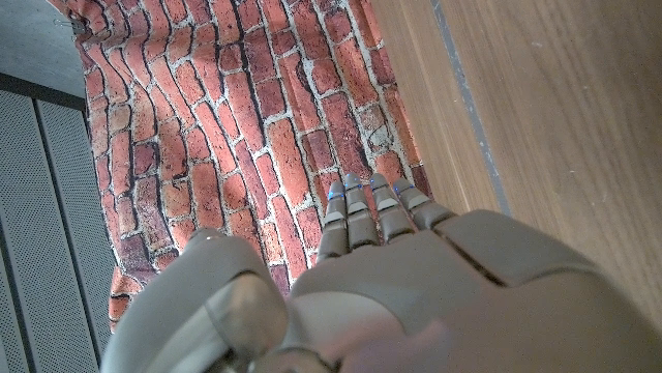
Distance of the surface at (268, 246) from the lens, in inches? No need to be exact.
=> About 23 in from the camera.
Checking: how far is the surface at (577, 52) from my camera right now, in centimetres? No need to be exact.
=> I'd estimate 13 cm.
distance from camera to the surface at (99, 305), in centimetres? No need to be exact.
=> The camera is 109 cm from the surface at (99, 305).
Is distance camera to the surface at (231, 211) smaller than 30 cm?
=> No
